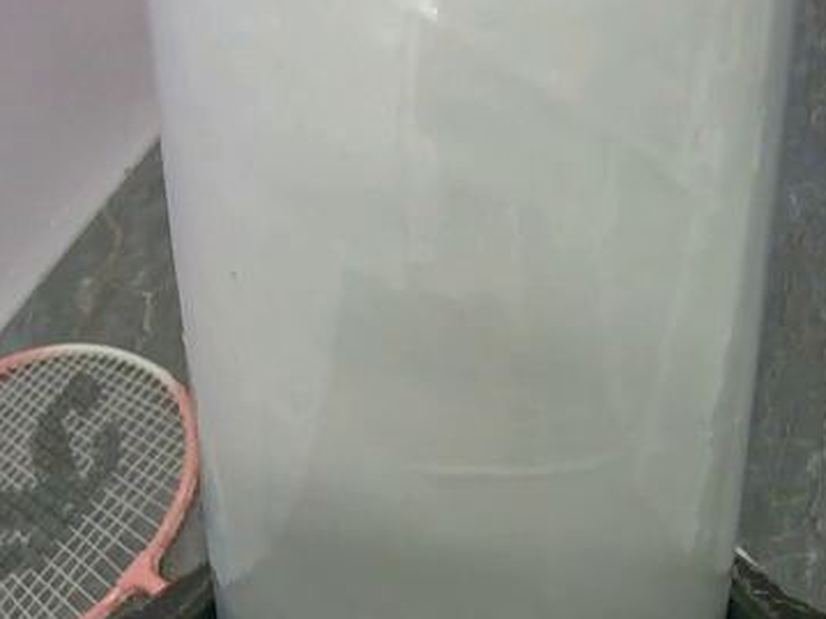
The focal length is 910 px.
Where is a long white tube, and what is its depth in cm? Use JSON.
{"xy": [470, 120], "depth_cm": 7.2}
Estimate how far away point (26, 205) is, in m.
0.65
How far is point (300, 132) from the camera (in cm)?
7.4
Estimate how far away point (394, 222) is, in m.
0.07
